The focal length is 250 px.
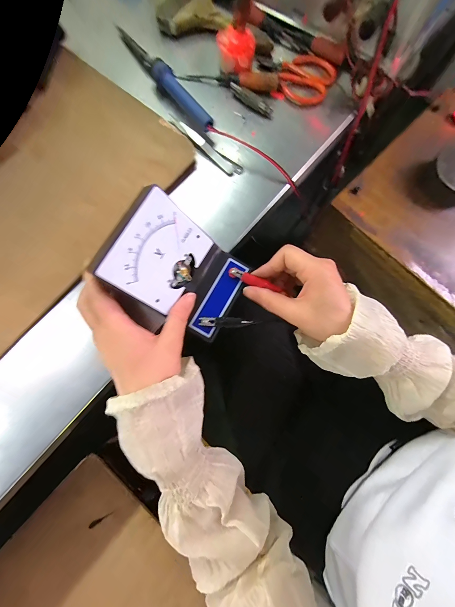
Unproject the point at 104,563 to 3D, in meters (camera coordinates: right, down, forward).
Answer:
(-0.193, 0.410, 0.395)

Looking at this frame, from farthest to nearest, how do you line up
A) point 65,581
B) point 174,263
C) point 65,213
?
point 65,581, point 65,213, point 174,263

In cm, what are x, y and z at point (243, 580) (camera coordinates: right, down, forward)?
(1.4, 24.8, 22.5)

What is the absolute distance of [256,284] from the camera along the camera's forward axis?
26.9 cm

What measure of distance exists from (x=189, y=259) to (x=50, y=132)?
0.275 meters

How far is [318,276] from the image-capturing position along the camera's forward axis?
23.6 centimetres

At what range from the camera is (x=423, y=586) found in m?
0.157

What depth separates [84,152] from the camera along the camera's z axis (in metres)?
0.319

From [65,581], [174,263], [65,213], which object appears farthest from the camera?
[65,581]

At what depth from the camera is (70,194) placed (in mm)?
309

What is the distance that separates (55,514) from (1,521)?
0.174m

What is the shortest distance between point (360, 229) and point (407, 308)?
18.8 cm

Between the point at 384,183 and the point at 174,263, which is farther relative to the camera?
the point at 384,183

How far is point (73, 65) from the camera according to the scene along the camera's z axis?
350 mm

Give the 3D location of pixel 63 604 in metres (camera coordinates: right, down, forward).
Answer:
(-0.254, 0.467, 0.388)

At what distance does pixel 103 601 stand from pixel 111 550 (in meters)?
0.067

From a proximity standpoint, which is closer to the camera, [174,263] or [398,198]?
[174,263]

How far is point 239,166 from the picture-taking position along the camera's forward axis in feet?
1.061

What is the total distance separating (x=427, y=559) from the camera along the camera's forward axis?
0.549 feet

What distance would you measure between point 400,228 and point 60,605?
2.690 feet

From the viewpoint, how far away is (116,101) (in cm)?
33.1

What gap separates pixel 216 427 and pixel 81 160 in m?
0.446

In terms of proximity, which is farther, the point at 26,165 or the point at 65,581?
the point at 65,581
